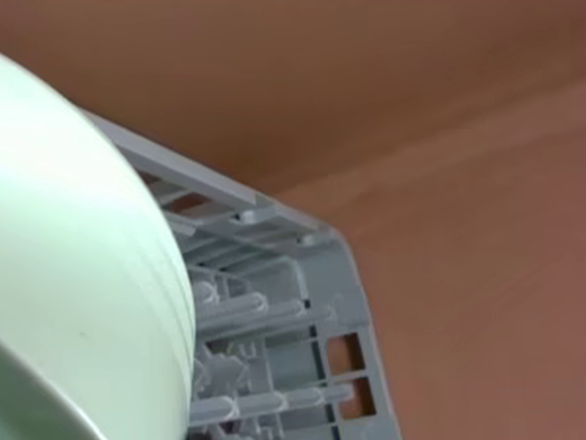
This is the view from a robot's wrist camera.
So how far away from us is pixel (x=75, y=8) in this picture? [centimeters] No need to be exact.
26
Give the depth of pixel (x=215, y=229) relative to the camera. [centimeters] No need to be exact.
37
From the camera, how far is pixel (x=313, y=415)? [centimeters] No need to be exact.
47
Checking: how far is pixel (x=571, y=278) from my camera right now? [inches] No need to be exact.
18
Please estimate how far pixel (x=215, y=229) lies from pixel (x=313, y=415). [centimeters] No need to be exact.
18
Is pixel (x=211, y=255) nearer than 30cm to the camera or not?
Nope.
